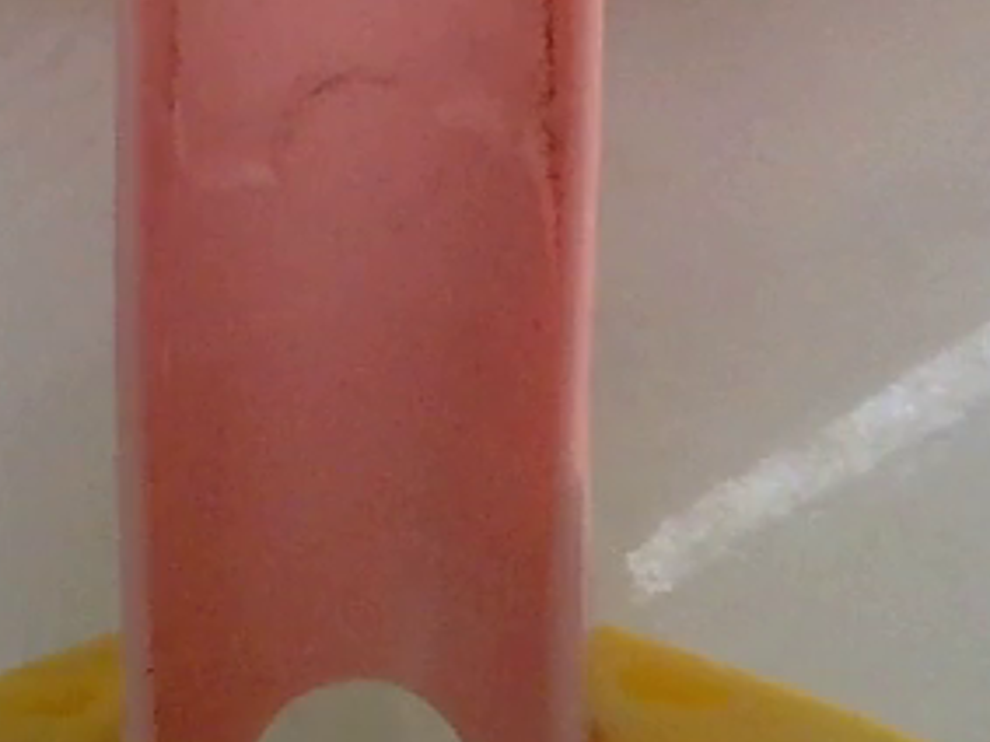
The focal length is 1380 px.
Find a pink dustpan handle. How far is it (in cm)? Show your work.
Pixel: (362, 71)
Edges: (123, 460), (577, 466)
Size in pixels = √((577 - 123)² + (466 - 460)²) = 454 px
Physical size ≈ 2.5 cm
Distance from the camera = focal length × physical size / size in pixels = 1380 × 2.5 / 454 = 7.6 cm
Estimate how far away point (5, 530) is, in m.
0.12
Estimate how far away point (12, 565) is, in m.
0.12
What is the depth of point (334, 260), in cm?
7.7
